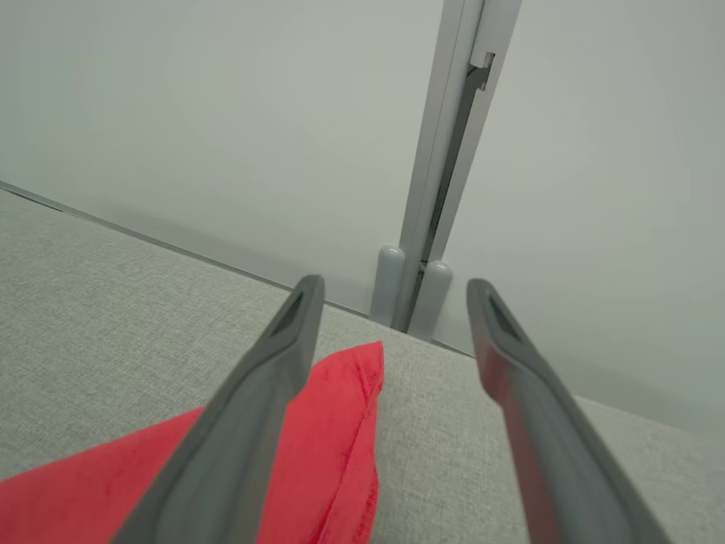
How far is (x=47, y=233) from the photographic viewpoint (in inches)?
12.20

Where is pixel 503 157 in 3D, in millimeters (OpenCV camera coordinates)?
(150, -123, 379)

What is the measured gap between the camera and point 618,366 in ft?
1.54

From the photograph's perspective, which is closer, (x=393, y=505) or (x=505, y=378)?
(x=505, y=378)

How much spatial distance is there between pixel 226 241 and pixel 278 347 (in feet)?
2.00

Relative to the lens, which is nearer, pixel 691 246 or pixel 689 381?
pixel 691 246

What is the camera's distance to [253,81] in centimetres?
45.0

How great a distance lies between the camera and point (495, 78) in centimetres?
34.0

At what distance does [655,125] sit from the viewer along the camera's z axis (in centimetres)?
30.3

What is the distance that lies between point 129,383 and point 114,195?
0.62 metres

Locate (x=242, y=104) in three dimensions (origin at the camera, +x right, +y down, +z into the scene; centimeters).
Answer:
(-15.1, -21.2, 47.5)

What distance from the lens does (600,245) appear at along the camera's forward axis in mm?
387

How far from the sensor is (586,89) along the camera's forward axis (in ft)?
1.02

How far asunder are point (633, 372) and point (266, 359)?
562mm

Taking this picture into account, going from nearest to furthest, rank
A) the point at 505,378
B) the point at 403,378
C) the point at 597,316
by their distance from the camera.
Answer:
the point at 505,378
the point at 403,378
the point at 597,316

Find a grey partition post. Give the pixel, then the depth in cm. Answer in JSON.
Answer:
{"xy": [445, 152], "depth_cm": 41.5}

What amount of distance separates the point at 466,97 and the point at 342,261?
0.942 ft

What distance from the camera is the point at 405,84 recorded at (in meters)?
0.38
